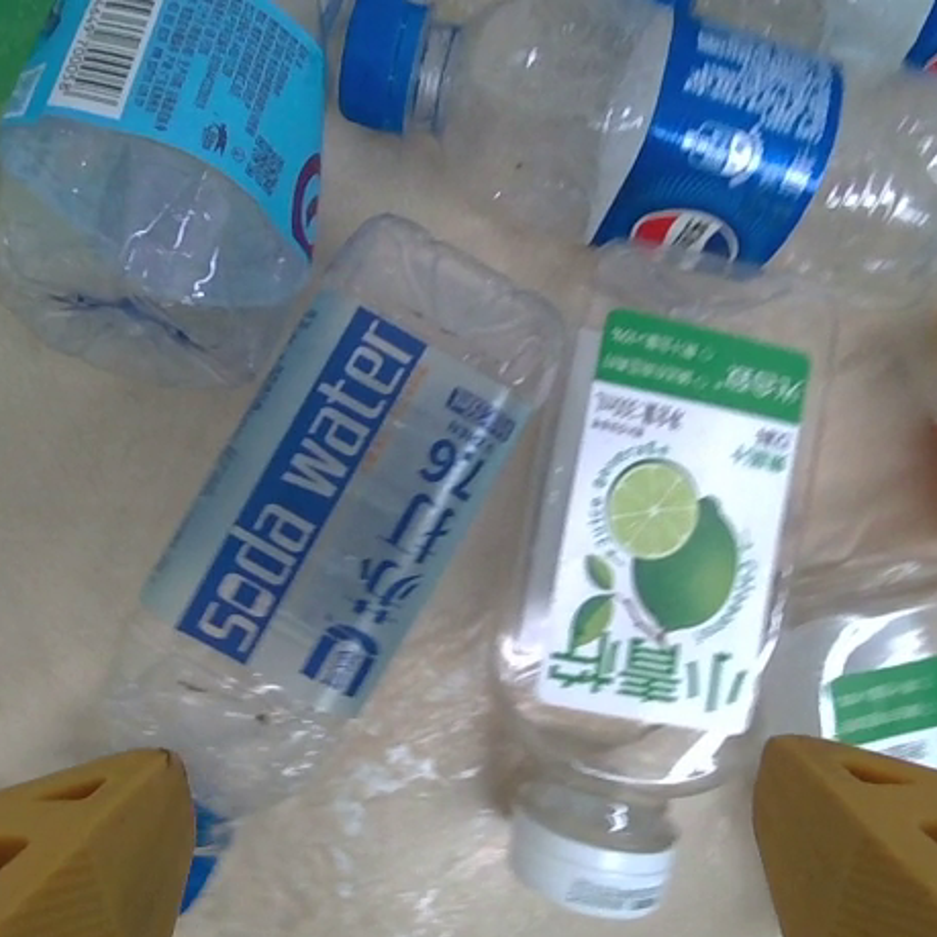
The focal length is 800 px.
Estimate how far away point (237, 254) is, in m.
0.153
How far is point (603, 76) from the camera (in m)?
0.177
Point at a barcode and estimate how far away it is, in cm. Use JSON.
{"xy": [96, 76], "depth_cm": 14.0}
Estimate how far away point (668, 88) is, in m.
0.173
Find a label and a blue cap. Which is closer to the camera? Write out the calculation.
Label: at (348, 488), depth ≈ 16.0 cm
Blue cap: at (382, 41), depth ≈ 18.5 cm
Depths: 16.0 < 18.5
Closer to the camera: label
